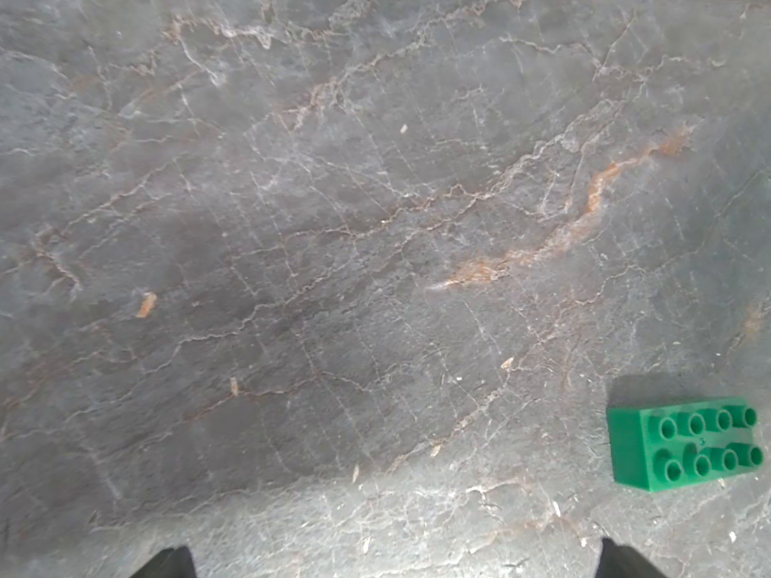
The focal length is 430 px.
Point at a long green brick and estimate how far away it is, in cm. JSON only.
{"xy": [685, 444], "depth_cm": 18.3}
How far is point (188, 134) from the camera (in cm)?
15.7
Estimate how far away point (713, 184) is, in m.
0.23
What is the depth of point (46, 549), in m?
0.13
